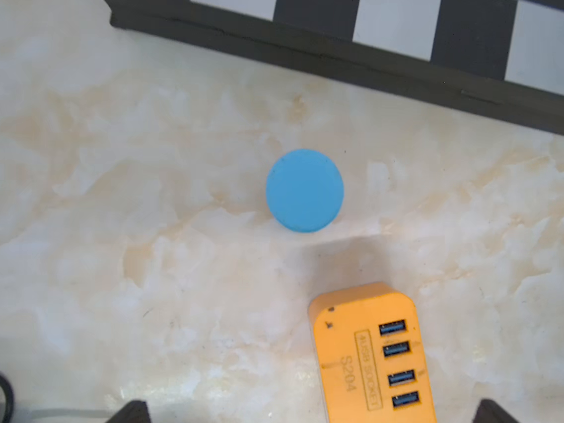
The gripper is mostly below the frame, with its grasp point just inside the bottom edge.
What translation of the gripper, in its own frame, lands the fingertips on the blue cylinder at (304, 190)? Use a full sentence.
The move that takes the tool tip to the blue cylinder at (304, 190), in its own frame, is 0.1 inches to the left, 1.8 inches up and 2.2 inches forward.
